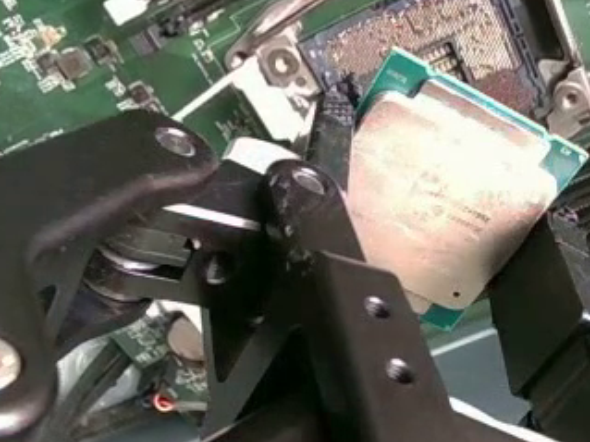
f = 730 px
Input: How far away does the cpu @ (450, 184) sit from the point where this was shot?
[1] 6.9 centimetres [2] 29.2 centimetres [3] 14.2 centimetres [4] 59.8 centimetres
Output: 3
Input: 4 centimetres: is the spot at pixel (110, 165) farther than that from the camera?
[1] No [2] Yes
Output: 2
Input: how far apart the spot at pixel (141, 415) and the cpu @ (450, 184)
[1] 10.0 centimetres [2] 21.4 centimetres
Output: 2
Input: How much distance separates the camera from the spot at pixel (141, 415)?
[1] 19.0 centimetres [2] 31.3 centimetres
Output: 2
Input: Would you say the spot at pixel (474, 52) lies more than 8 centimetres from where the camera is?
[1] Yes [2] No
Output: 1
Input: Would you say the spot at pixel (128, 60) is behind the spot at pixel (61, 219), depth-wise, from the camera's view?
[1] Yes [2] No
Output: 1
